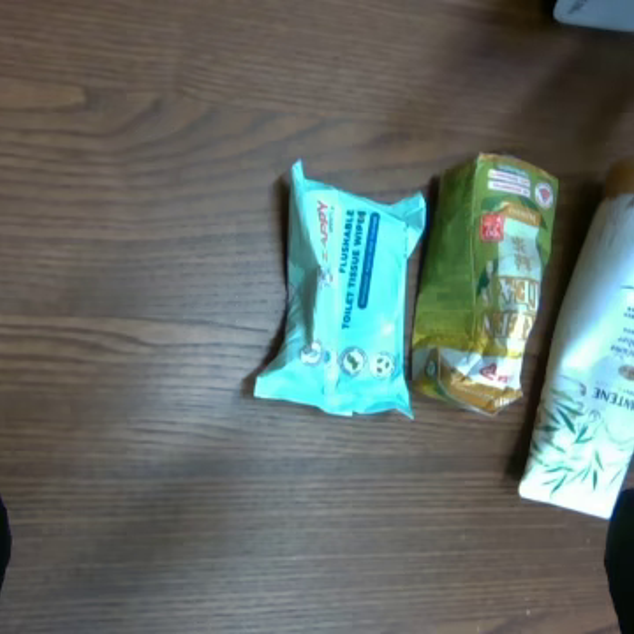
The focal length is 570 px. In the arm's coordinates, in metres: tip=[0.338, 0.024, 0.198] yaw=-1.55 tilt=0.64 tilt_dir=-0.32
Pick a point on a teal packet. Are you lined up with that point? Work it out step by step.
Teal packet: pixel (337, 368)
Spot straight below the gripper: (198, 440)
Gap right in the picture: about 0.065 m
Gap up in the picture: about 0.037 m
Picture right, in the arm's axes = (cos(yaw), sin(yaw)) = (cos(-1.55), sin(-1.55)) = (0.021, -1.000)
Picture up, in the arm's axes = (-sin(yaw), cos(yaw)) = (1.000, 0.021)
Move = gap right * picture right + gap up * picture up = 0.065 * (0.021, -1.000) + 0.037 * (1.000, 0.021) = (0.038, -0.064) m
New position = tip + move = (0.338, 0.024) + (0.038, -0.064) = (0.376, -0.040) m
Distance to move = sqrt(0.038^2 + (-0.064)^2) = 0.074 m
Lined up (within 0.02 m)? 0.074 >= 0.02, so no
